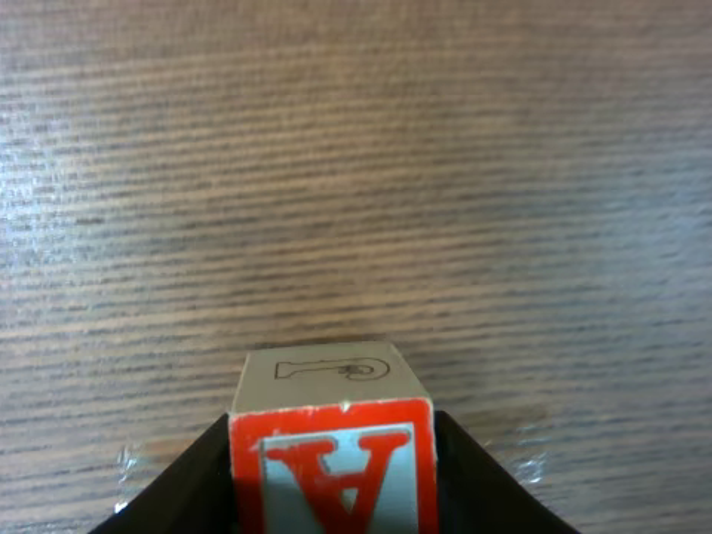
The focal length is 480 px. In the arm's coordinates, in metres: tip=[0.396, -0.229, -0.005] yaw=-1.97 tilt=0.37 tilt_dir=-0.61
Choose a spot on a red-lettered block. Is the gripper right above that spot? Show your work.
Red-lettered block: at (333, 408)
Where the gripper would land: (335, 438)
Offset right in the image ≈ -0.003 m
Offset up in the image ≈ 0.016 m
Image right, in the arm's axes = (cos(yaw), sin(yaw)) = (cos(-1.97), sin(-1.97)) = (-0.389, -0.921)
Image up, in the arm's axes = (-sin(yaw), cos(yaw)) = (0.921, -0.389)
Move = offset right × image right + offset up × image up = -0.003 × (-0.389, -0.921) + 0.016 × (0.921, -0.389) = (0.016, -0.003) m
Target = tip + move = (0.396, -0.229) + (0.016, -0.003) = (0.412, -0.232) m
Length of the move = √(0.016² + (-0.003)²) = 0.016 m
Lined up (within 0.02 m)? 0.016 < 0.02, so yes
